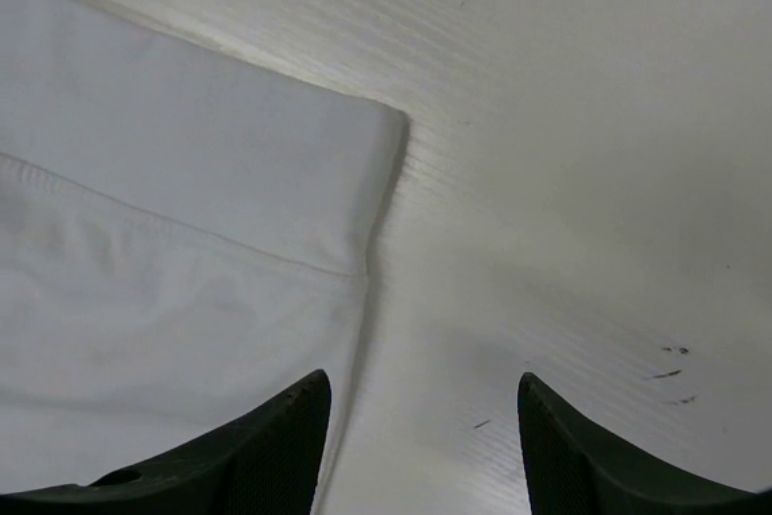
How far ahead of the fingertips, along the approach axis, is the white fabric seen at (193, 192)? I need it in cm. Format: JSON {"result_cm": 9.9}
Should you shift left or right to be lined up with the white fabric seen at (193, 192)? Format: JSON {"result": "left"}
